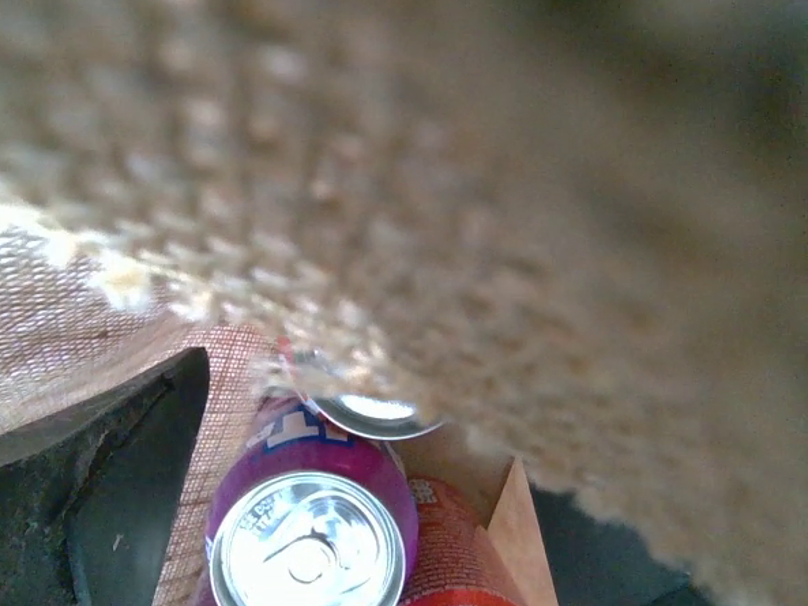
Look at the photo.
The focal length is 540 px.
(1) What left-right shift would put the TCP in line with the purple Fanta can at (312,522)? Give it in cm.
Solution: It's 1.3 cm left.
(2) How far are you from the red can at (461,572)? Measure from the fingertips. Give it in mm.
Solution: approx 87 mm
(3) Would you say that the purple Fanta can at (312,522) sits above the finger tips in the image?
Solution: No.
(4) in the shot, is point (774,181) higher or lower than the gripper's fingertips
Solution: Point (774,181) is higher in the shot.
